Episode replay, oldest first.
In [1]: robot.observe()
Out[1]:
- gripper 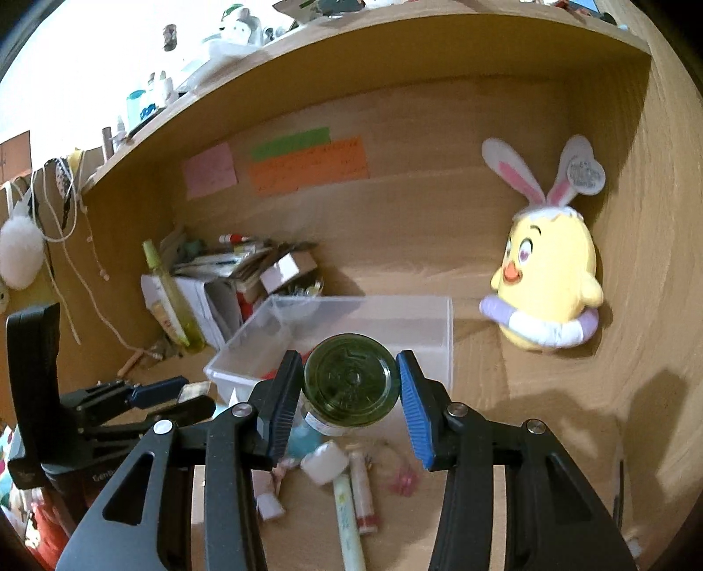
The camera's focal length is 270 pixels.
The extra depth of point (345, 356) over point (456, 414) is 4.3 centimetres.
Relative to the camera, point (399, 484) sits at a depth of 19.7 centimetres.
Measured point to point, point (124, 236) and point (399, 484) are 61.6 centimetres apart.
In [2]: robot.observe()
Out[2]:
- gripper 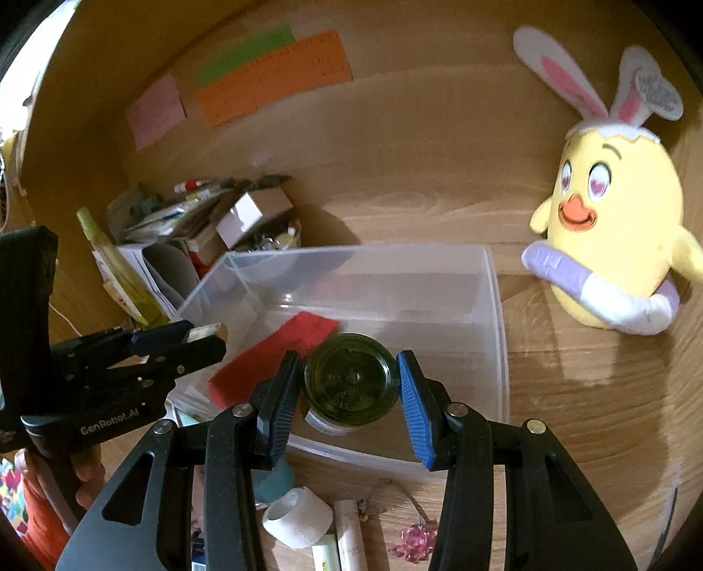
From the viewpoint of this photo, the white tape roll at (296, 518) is 11.1 centimetres away.
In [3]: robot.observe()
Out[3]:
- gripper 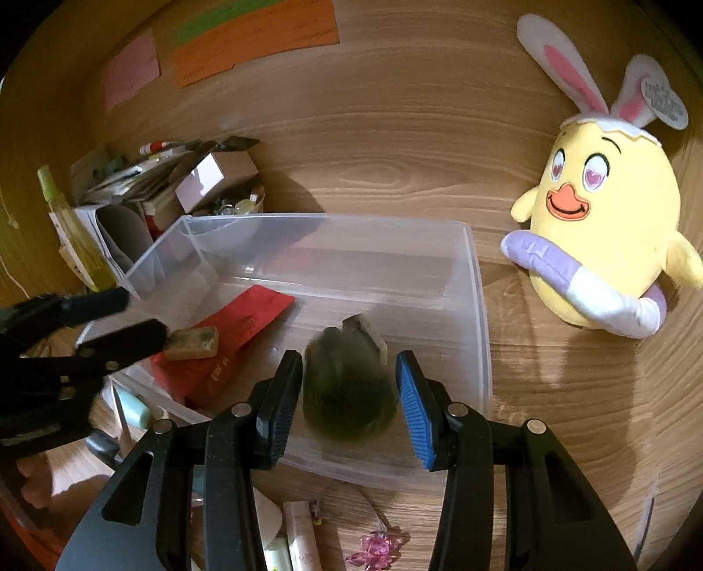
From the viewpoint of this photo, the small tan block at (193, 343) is 16.8 centimetres away.
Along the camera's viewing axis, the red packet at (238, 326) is 20.4 centimetres out.
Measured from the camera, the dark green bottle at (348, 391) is 12.1 centimetres away.
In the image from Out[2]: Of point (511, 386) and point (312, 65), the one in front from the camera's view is point (511, 386).
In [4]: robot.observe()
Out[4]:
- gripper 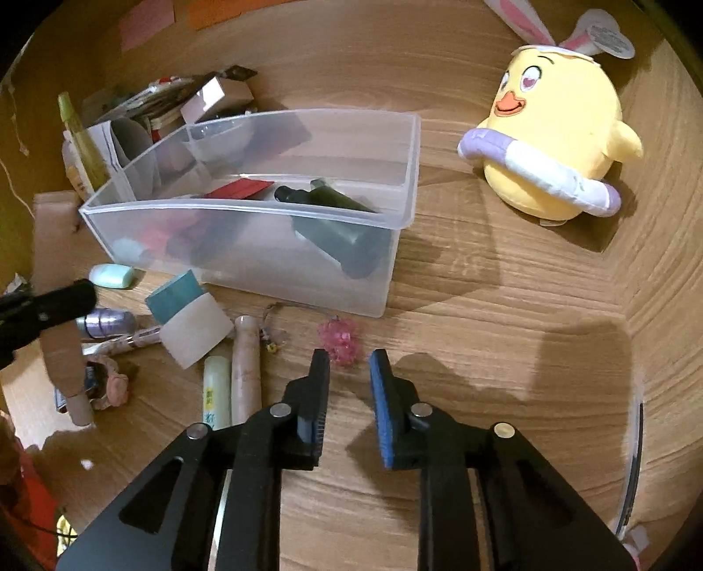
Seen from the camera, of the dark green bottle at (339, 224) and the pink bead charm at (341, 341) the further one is the pink bead charm.
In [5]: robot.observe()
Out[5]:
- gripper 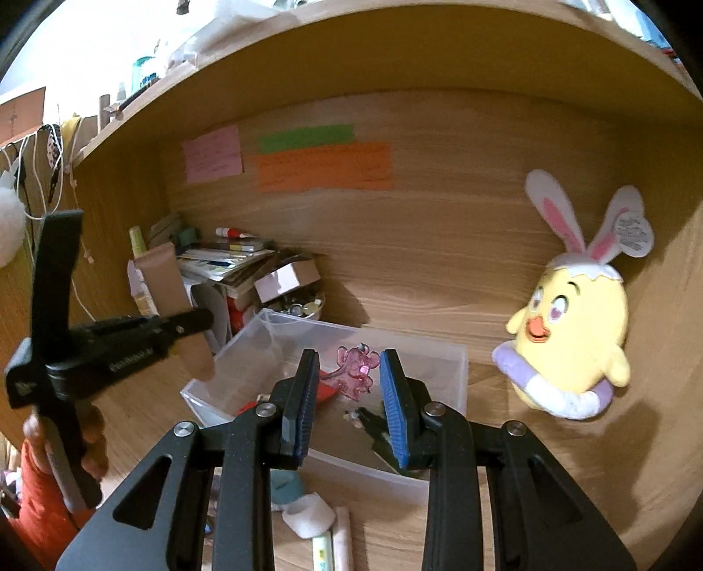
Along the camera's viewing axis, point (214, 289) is 35.5 centimetres out.
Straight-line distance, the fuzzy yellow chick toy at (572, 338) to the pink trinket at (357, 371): 21.8 centimetres.
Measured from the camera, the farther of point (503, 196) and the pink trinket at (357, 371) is point (503, 196).
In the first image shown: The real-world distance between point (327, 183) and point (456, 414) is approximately 39.3 centimetres.
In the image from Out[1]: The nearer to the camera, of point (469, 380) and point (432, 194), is point (469, 380).
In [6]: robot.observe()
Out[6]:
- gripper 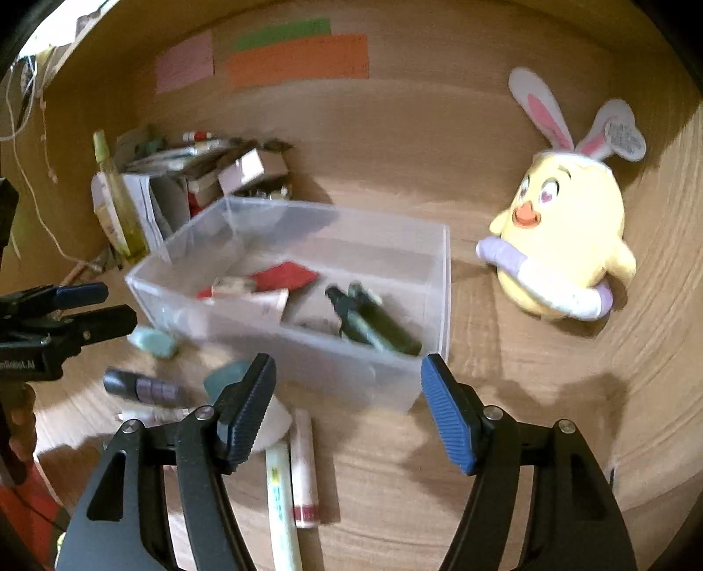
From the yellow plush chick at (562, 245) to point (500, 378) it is 12.7 centimetres.
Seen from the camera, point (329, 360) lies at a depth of 15.8 centimetres.
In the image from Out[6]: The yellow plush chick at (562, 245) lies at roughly 17.5 centimetres from the camera.
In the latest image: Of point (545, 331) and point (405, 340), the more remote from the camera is point (545, 331).
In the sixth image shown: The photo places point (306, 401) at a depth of 19.3 centimetres.
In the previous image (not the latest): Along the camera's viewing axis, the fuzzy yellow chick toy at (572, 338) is 19.0 centimetres out.
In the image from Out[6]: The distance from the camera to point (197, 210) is 32.8 centimetres.
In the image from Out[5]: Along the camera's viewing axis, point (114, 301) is 37.6 centimetres out.
